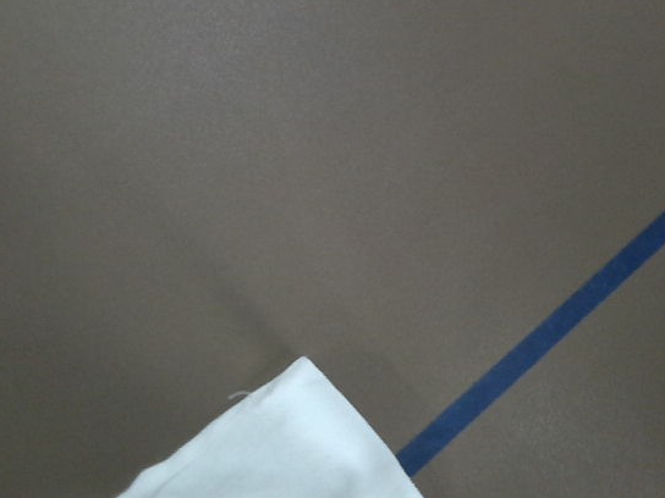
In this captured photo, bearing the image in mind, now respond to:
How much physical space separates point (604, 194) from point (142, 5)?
19.2 centimetres

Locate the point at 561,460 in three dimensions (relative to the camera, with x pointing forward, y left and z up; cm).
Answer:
(20.5, -8.4, -7.8)

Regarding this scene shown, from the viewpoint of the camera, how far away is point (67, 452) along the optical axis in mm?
188

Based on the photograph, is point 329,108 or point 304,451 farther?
point 329,108

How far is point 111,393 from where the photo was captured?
193 millimetres

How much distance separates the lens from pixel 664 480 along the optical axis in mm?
209

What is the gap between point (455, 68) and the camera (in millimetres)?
224

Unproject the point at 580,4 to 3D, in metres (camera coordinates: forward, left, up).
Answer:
(0.235, -0.103, 0.103)

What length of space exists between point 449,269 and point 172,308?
0.10 meters

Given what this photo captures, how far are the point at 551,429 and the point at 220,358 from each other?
124 mm

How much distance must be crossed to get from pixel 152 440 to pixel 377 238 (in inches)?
4.14

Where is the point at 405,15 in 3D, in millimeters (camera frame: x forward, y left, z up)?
(225, -29, 93)

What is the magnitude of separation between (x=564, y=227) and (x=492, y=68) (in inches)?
2.73

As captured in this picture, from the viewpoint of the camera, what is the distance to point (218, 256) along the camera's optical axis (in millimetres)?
203

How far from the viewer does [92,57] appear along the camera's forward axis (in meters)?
0.21

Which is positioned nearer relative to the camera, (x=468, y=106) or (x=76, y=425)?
(x=76, y=425)

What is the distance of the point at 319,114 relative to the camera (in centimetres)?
21.5

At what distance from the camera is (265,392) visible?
197mm

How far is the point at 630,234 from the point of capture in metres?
0.22

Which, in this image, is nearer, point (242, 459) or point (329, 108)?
point (242, 459)

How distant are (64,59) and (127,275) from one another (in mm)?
83
